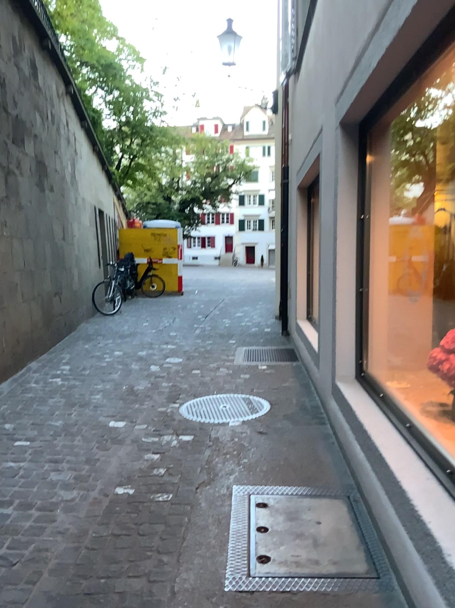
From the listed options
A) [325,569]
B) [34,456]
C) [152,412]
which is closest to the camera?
[325,569]

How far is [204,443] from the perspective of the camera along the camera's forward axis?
3577 mm

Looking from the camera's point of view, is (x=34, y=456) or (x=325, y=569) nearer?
(x=325, y=569)

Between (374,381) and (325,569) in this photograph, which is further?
(374,381)

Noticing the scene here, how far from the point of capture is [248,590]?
6.62ft

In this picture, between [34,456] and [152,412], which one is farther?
[152,412]

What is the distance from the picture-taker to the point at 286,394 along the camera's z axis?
4.74m

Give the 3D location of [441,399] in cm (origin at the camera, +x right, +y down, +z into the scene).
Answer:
(153, 68, 391)

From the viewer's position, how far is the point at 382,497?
7.41 ft

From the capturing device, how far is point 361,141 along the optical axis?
3496 millimetres

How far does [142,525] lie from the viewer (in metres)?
2.53

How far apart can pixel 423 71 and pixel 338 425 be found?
213 cm

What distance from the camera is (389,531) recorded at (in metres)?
2.09

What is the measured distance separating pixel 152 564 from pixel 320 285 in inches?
104

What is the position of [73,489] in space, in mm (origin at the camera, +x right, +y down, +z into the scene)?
(-818, 980, 2919)

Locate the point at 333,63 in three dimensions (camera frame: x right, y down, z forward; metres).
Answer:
(0.71, -1.62, 3.66)

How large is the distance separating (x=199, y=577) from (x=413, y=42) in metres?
2.27

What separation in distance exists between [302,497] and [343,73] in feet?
7.74

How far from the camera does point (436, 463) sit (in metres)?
2.08

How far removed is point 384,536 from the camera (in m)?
2.14

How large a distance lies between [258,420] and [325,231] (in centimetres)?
150

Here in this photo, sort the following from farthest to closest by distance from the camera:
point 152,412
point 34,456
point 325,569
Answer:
1. point 152,412
2. point 34,456
3. point 325,569

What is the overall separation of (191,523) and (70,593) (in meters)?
0.63
